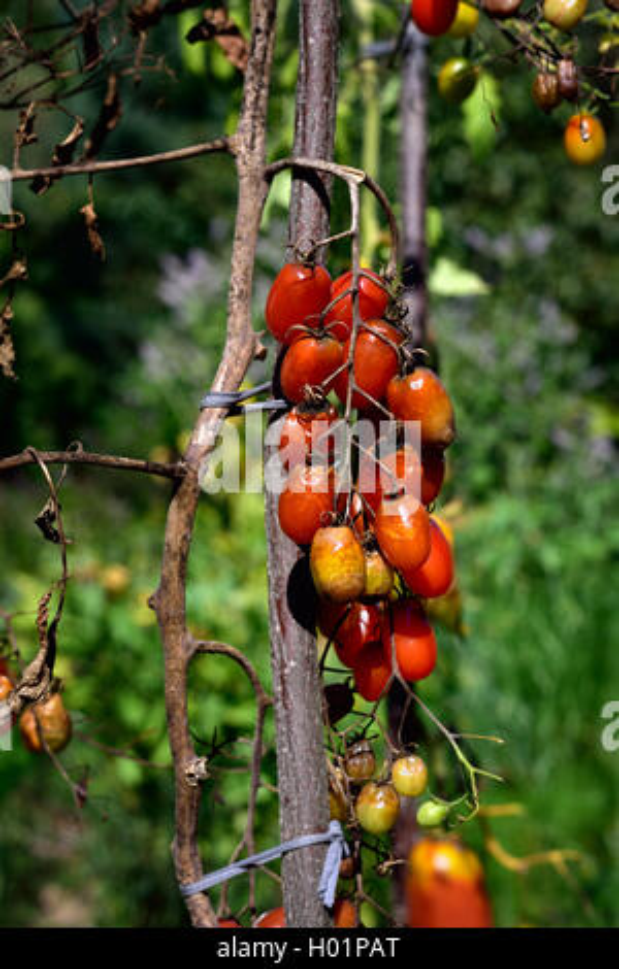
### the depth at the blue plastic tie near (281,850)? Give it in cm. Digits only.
112.3

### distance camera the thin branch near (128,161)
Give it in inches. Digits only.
45.1

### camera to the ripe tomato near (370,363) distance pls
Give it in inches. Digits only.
43.1

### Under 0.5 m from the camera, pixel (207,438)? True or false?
False.

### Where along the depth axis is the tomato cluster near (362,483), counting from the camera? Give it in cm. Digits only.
111.2

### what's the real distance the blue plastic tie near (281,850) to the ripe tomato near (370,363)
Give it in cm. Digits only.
35.4

